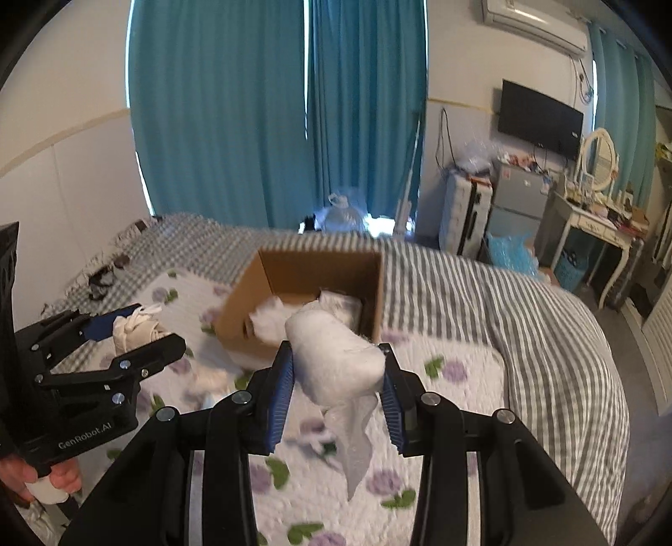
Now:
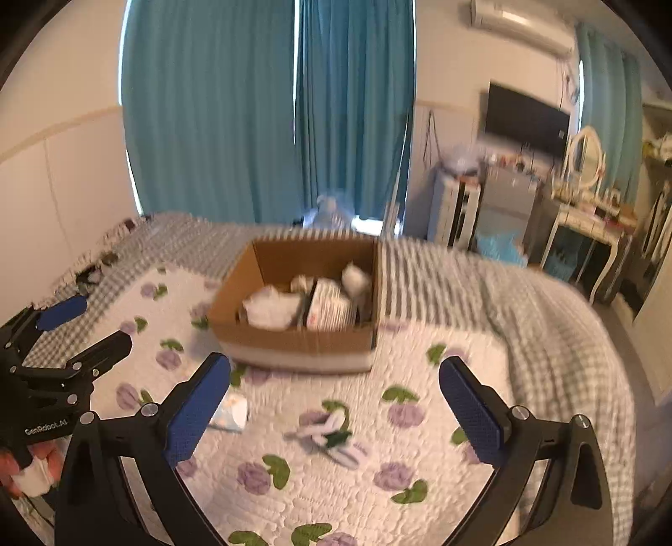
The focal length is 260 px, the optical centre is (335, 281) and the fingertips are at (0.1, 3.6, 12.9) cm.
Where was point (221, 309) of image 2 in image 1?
[230, 317]
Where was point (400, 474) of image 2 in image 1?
[391, 481]
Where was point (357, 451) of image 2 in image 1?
[351, 459]
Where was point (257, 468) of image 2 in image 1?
[260, 470]
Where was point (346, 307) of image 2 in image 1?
[348, 320]
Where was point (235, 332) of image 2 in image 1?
[242, 341]
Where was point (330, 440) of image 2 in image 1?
[327, 447]
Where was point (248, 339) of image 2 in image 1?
[254, 350]
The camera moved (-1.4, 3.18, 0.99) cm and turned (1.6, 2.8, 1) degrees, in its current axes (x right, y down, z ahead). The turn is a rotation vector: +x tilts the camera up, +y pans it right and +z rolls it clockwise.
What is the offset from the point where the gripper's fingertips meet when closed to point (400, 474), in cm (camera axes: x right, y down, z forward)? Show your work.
Match in image 1: (391, 481)
Lens distortion: large, but it mostly cancels out here
With the camera's turn undone = (391, 481) rotated by (-1.6, -2.8, -1) degrees = (382, 490)
Parallax in x = 382 - 400 = -18 px
Pixels from centre = 382 - 335 = 47 px
Depth = (focal length · move right - pixels from centre · move ahead) / parallax = (260 · (-1.4) - 47 · 0.99) / (-18) = (-364 - 46.53) / (-18) = -410.53 / (-18) = 22.8 cm
Right of the camera ≈ 7.5 cm
Down from the camera ≈ 21.9 cm
Offset = (right, down, depth) - fingertips = (7.5, 21.9, 22.8) - (0.1, 3.6, 12.9) = (7.4, 18.3, 9.9) cm
Between the fingers? no
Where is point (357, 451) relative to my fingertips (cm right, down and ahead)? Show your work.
Match in image 1: (351, 459)
Lens distortion: too large to triangulate
Depth by eye ≈ 26.1 cm
Right of the camera ≈ 2.6 cm
Down from the camera ≈ 20.3 cm
Offset = (right, down, depth) - fingertips = (2.6, 20.3, 26.1) - (0.1, 3.6, 12.9) = (2.5, 16.7, 13.2) cm
Between the fingers? no
